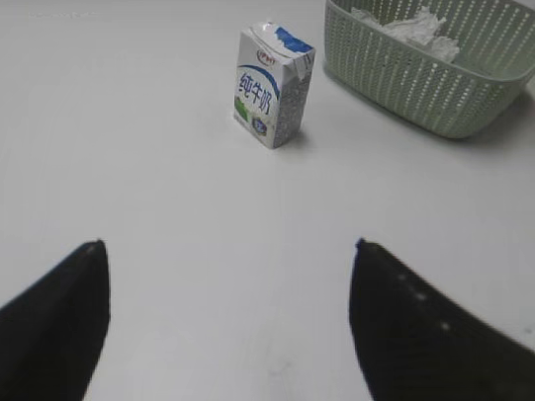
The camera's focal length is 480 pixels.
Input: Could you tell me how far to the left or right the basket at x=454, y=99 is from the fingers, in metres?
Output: Right by 0.213 metres.
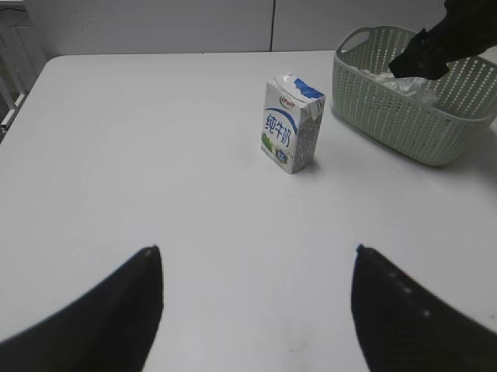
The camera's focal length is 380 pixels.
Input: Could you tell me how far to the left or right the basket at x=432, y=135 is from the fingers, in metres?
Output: Right by 0.212 metres.
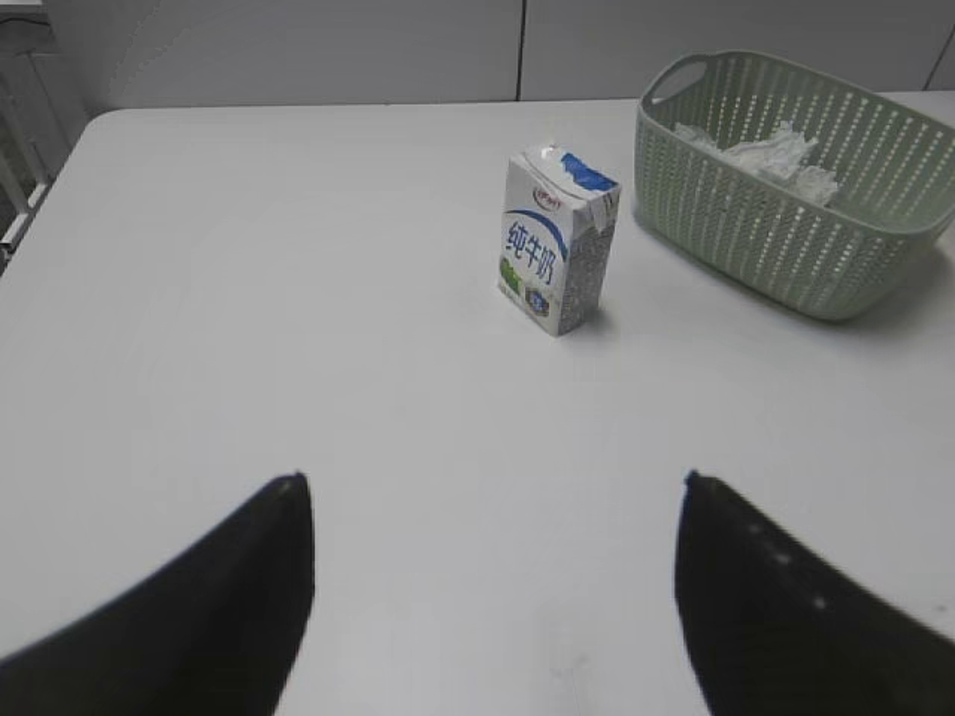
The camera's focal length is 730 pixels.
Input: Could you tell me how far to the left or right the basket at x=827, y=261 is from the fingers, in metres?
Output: Right by 0.210 metres.
